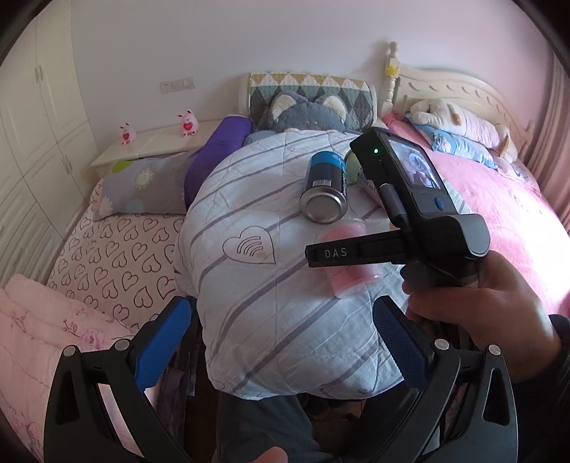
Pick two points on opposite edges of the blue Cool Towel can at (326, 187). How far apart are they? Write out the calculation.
True size: about 5.8 cm
Edges: (304, 187), (346, 187)
Size in the image = 346 - 304 = 42 px
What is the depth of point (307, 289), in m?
0.240
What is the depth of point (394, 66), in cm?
85.0
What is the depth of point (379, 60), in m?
0.893
